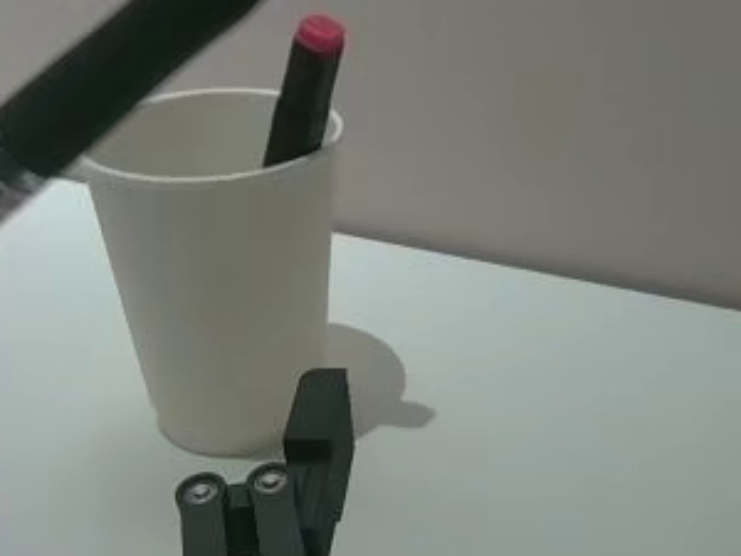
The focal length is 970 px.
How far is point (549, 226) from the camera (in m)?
0.468
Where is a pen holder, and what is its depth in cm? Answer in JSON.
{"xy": [221, 240], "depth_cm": 29.5}
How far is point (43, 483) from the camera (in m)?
0.330
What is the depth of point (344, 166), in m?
0.499
